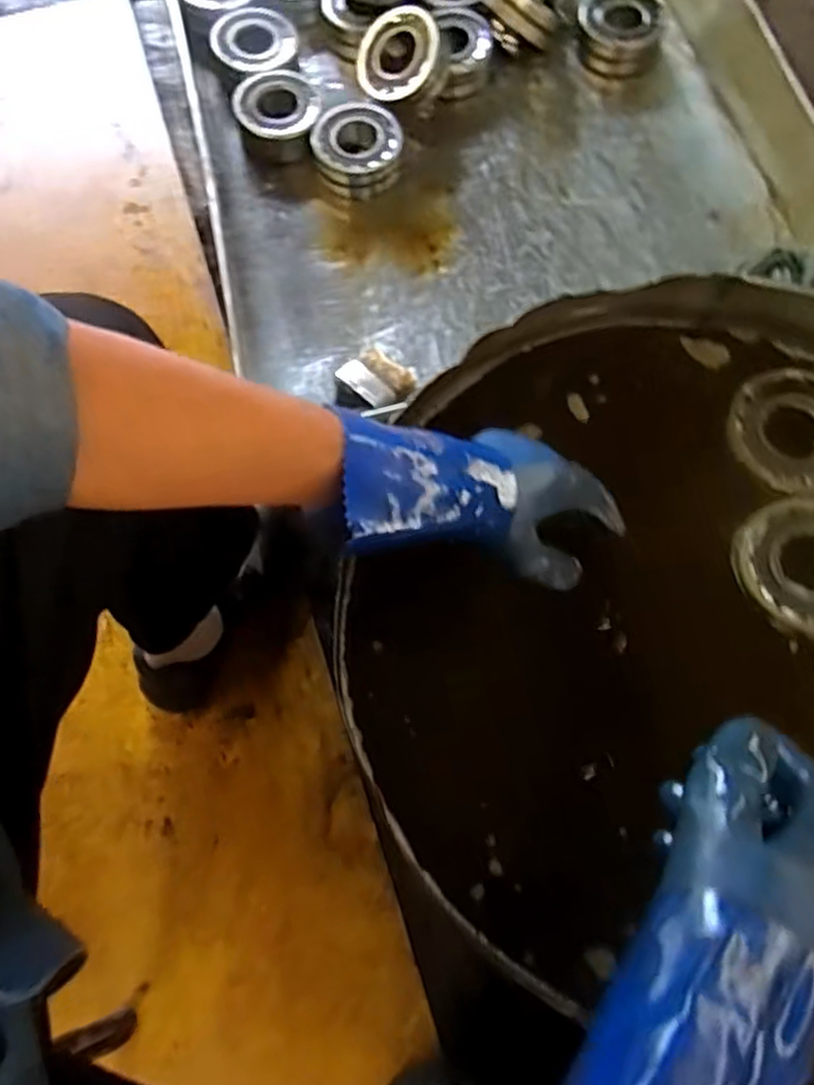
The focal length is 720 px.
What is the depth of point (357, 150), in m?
0.949
